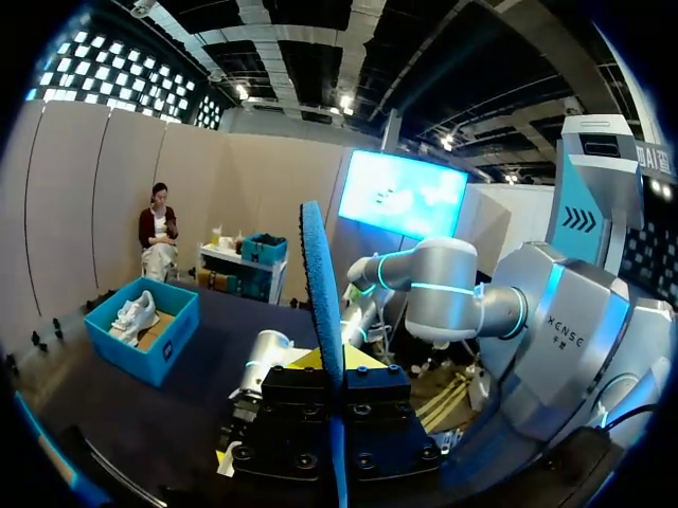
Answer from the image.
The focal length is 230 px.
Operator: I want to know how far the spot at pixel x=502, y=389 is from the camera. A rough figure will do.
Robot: 0.4m
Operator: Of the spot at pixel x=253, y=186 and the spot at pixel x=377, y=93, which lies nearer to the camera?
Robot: The spot at pixel x=253, y=186
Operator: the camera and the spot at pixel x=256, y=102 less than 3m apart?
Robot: No
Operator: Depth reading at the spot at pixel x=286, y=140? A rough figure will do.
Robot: 2.2m
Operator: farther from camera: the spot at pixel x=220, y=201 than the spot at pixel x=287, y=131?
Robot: No
